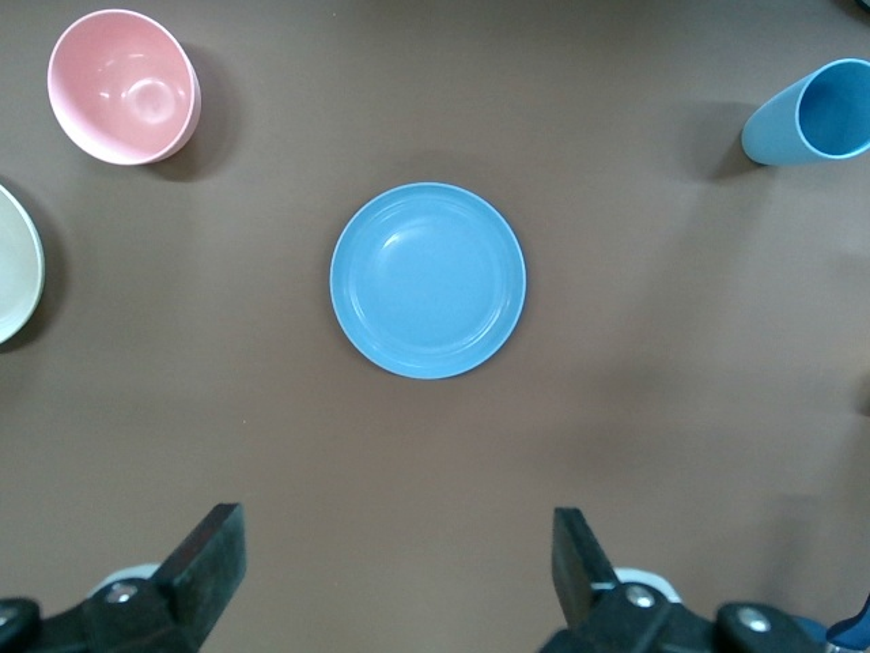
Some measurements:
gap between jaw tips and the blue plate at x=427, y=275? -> 40.5 cm.
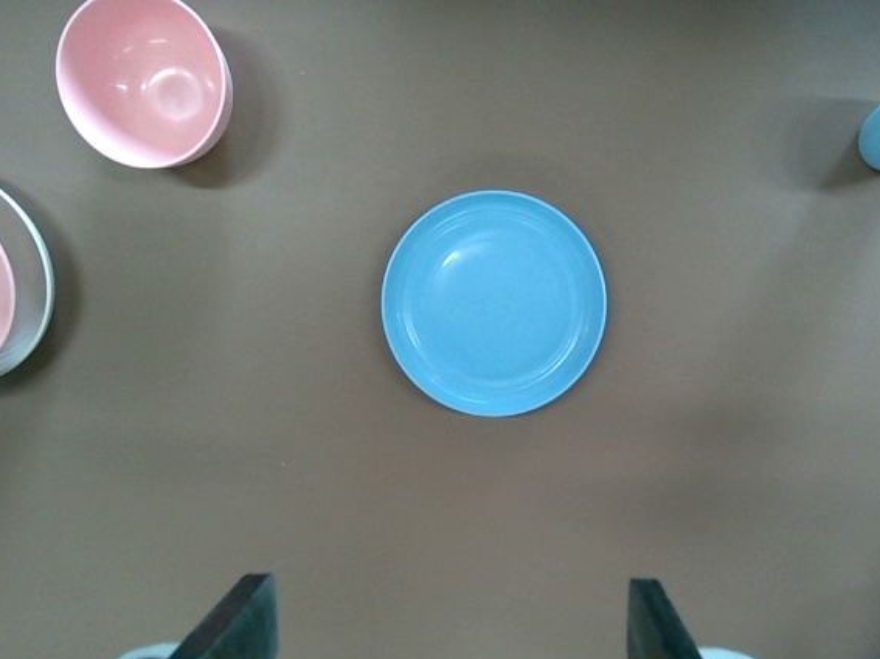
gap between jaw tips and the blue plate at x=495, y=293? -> 40.6 cm.
